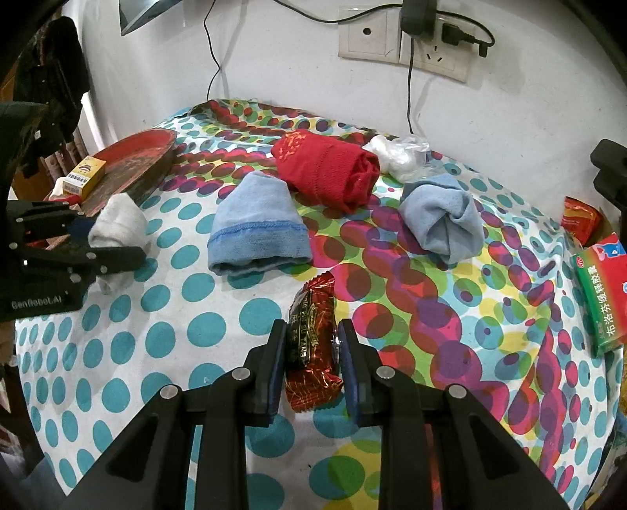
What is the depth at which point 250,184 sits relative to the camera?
153 mm

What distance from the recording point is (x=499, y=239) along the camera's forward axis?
6.88 inches

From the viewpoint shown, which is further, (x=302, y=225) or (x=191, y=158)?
(x=191, y=158)

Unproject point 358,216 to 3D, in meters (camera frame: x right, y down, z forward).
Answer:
(0.037, -0.041, 0.192)

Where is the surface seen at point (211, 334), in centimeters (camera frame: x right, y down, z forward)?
(-5.9, 4.0, 12.8)

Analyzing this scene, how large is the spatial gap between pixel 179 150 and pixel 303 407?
1.230ft

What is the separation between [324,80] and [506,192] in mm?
296

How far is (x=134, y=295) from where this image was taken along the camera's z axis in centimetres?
14.4

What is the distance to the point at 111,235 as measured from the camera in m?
0.13

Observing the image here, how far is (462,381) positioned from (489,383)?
1.7 centimetres

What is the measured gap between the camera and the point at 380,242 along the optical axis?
0.565ft

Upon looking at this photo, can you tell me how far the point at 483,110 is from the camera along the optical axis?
0.19 metres

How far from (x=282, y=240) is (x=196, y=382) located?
9.5 cm

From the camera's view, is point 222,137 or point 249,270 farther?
point 222,137

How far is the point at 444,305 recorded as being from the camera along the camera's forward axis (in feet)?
0.45

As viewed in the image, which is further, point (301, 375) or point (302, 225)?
point (302, 225)

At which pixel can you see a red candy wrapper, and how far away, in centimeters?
[311, 345], 10.3 centimeters

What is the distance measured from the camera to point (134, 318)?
132 millimetres
